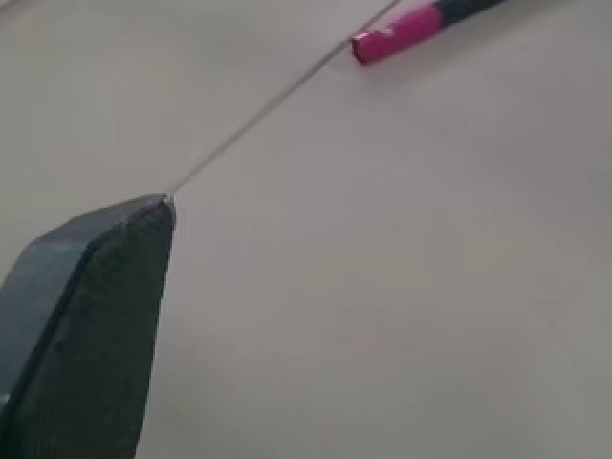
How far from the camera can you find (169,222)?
10.1 cm

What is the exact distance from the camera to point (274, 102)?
241 millimetres

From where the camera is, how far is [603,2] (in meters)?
0.261

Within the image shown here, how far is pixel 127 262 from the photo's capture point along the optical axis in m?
0.084

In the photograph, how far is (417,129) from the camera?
22.8cm

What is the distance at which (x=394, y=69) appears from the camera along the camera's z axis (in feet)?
0.811

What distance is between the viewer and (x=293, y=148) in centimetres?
22.7

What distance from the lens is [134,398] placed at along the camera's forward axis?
84 millimetres

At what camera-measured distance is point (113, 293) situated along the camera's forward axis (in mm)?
79

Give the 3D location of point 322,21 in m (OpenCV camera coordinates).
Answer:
(0.006, -0.074, 0.267)
